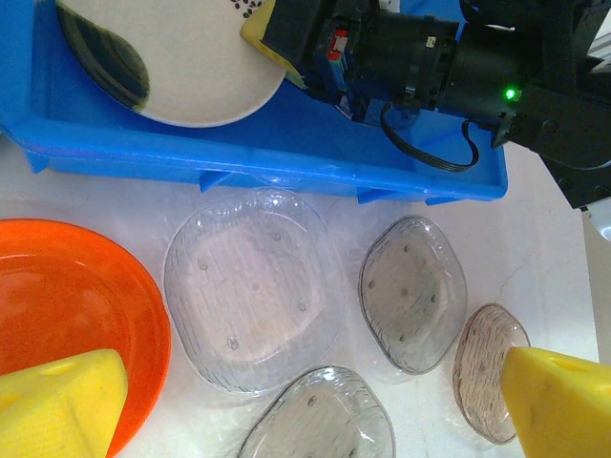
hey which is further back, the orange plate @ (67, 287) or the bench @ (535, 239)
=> The bench
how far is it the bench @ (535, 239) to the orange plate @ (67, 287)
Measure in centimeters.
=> 57.8 centimetres
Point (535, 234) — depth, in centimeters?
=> 54.8 centimetres
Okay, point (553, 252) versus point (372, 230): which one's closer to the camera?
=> Point (372, 230)
